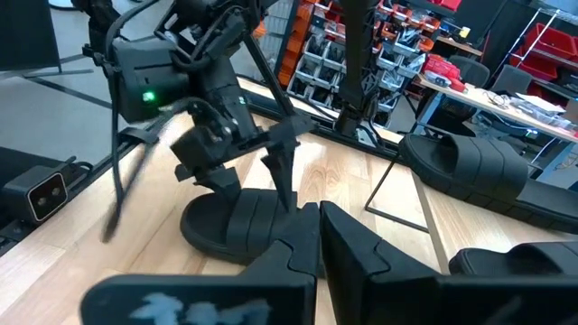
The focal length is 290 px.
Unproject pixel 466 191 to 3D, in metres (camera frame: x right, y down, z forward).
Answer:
(0.196, 0.032, 0.322)

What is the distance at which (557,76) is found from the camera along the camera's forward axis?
3334 millimetres

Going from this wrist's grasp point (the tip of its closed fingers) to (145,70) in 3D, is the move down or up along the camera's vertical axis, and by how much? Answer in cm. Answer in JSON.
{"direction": "up", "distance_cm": 10.5}

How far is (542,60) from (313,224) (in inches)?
176.87

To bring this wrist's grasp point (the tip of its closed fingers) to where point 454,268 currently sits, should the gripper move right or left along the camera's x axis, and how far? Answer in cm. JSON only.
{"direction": "right", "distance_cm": 11.2}

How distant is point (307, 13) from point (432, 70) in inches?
37.37

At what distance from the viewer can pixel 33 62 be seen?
1.883 meters

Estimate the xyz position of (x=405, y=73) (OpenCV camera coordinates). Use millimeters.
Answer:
(751, -578, 1885)

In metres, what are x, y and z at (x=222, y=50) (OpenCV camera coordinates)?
(-0.070, -0.117, 0.302)

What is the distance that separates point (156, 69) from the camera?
0.914ft

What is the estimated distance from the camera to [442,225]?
0.283 m

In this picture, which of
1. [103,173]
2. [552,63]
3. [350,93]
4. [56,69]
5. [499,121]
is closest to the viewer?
[103,173]

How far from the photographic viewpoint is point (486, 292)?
0.034 metres

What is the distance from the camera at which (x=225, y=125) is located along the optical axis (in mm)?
321

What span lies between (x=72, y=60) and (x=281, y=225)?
8.452 ft

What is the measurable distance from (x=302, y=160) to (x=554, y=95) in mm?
3893

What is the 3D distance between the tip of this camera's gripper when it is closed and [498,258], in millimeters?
198

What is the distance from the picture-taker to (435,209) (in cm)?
30.1

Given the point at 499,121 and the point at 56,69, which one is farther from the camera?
the point at 499,121

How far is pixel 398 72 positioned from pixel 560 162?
1.488 metres

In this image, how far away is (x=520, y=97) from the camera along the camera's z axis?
83.66 inches

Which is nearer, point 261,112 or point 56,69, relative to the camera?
point 261,112

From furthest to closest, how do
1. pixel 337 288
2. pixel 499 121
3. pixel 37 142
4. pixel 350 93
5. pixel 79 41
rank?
pixel 499 121 → pixel 79 41 → pixel 37 142 → pixel 350 93 → pixel 337 288

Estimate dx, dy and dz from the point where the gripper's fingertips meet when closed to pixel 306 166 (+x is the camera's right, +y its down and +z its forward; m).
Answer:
(0.021, -0.012, 0.446)

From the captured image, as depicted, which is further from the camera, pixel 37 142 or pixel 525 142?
pixel 525 142

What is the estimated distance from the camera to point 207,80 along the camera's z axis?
31.4 cm

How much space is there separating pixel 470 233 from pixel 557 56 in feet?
14.091
